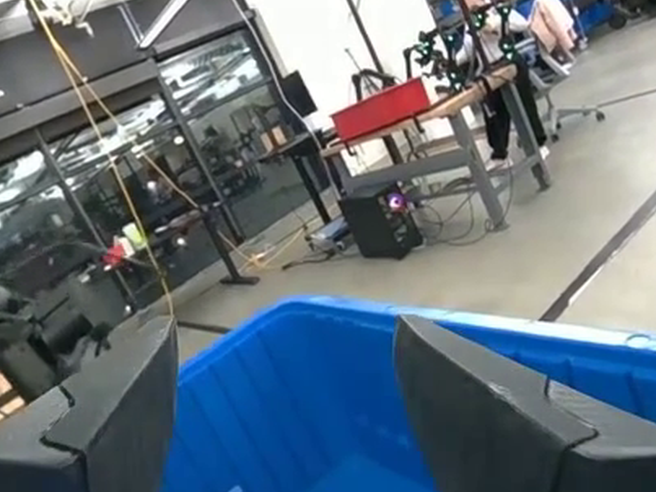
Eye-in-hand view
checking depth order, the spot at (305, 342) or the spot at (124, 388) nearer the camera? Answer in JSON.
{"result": "spot at (124, 388)"}
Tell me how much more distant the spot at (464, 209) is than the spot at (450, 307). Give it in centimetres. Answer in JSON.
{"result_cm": 107}
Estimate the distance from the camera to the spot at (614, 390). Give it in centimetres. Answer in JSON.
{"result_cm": 30}
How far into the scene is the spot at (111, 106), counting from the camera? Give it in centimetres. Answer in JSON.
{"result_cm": 471}
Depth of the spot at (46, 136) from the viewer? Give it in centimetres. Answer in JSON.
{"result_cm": 440}
